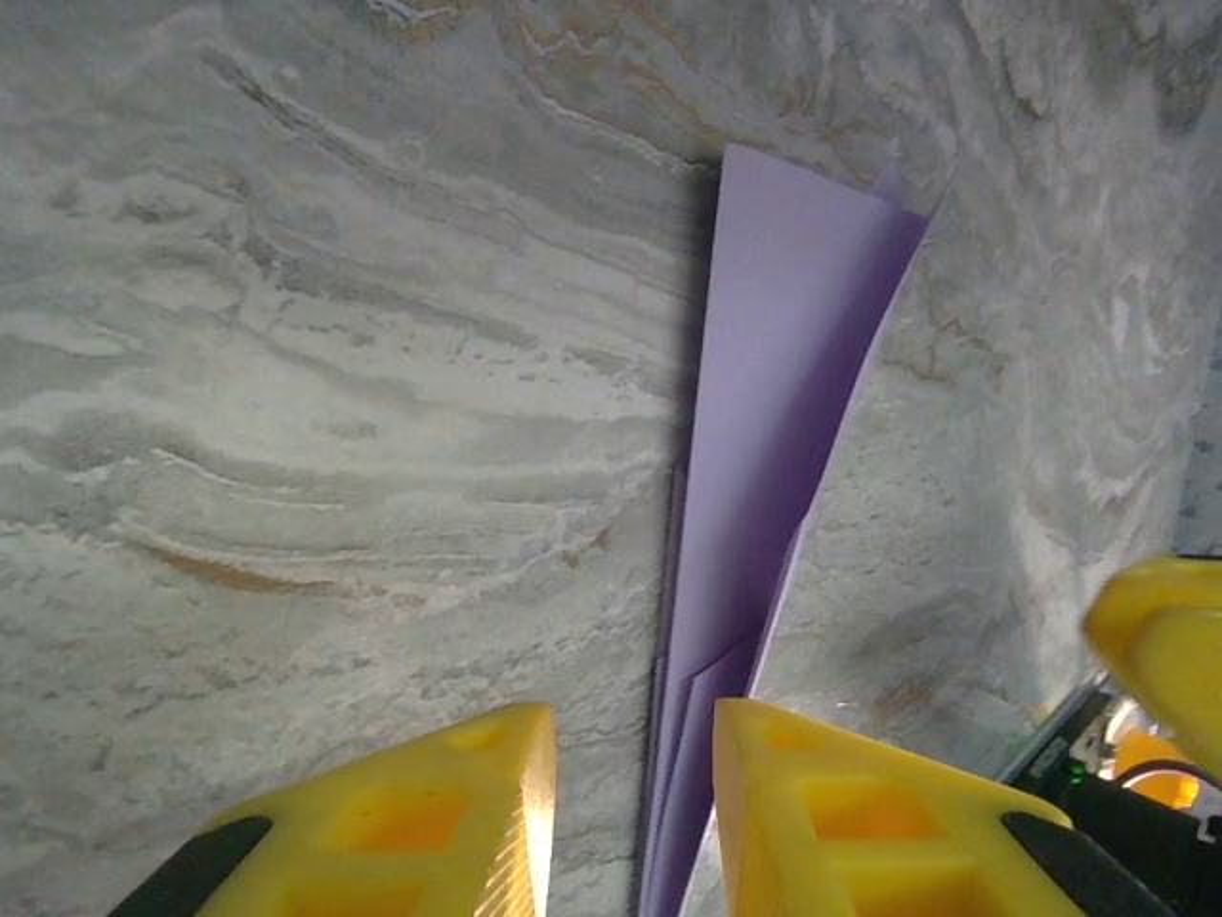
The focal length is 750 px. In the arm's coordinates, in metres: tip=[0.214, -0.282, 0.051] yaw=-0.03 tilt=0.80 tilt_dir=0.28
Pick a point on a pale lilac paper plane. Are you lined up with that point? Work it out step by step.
Pale lilac paper plane: at (812, 253)
Going straight down, the gripper lands at: (460, 639)
Gap right in the picture ≈ 0.090 m
Gap up in the picture ≈ 0.063 m
Picture right, in the arm's axes = (cos(yaw), sin(yaw)) = (cos(-0.03), sin(-0.03)) = (1.000, -0.030)
Picture up, in the arm's axes = (-sin(yaw), cos(yaw)) = (0.030, 1.000)
Move = gap right · picture right + gap up · picture up = 0.090 · (1.000, -0.030) + 0.063 · (0.030, 1.000) = (0.092, 0.060) m
Target = tip + move = (0.214, -0.282) + (0.092, 0.060) = (0.306, -0.222) m
Length of the move = √(0.092² + 0.060²) = 0.110 m
Lined up (within 0.02 m)? 0.110 ≥ 0.02, so no
